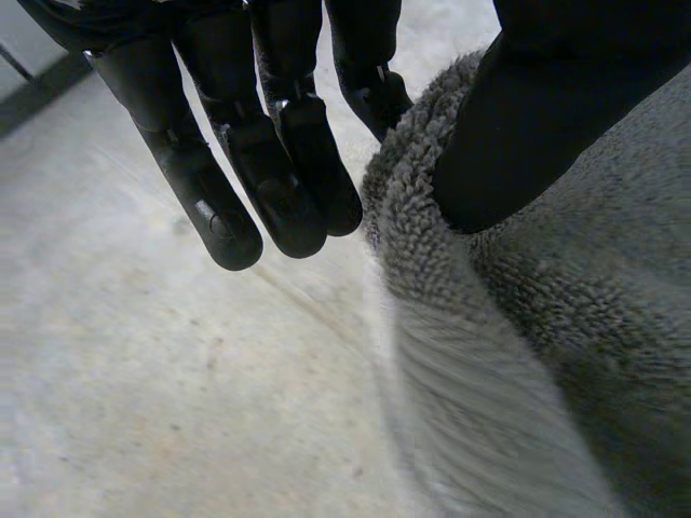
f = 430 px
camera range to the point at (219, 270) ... 76.2 cm
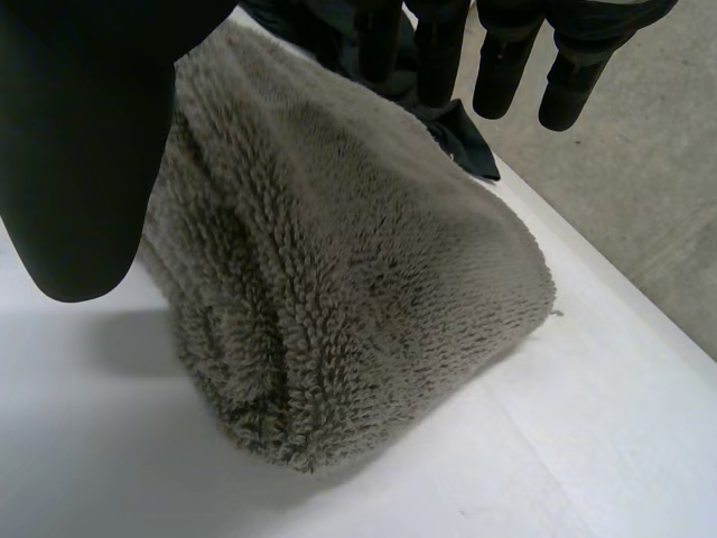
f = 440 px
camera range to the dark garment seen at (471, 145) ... 55.2 cm
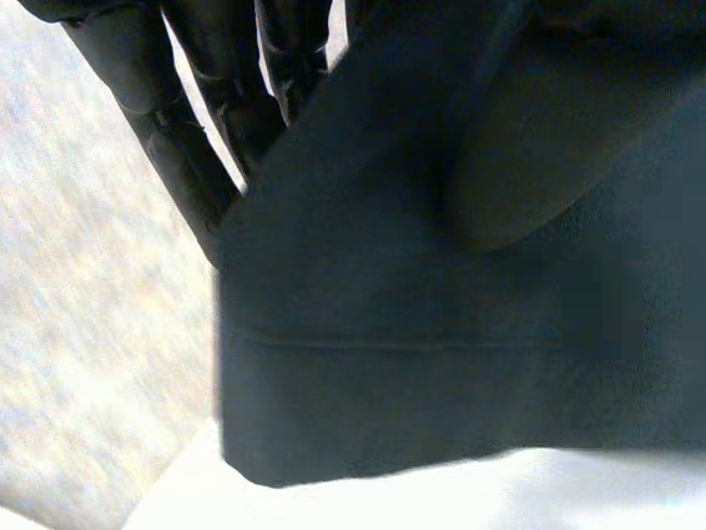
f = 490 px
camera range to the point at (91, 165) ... 53.4 cm
